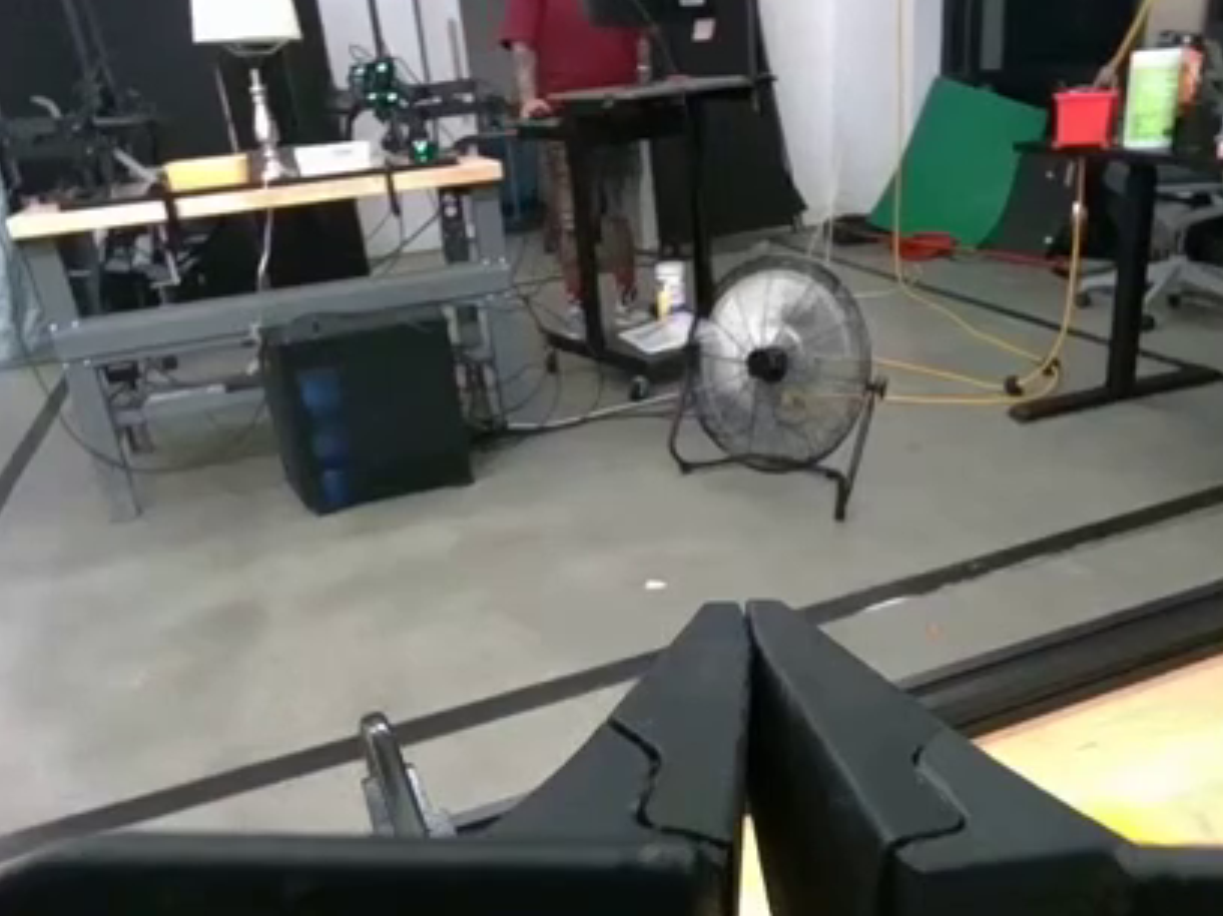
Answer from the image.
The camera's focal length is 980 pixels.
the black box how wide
I'd put it at 46 cm.
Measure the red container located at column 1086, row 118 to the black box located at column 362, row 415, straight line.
About 193 cm.
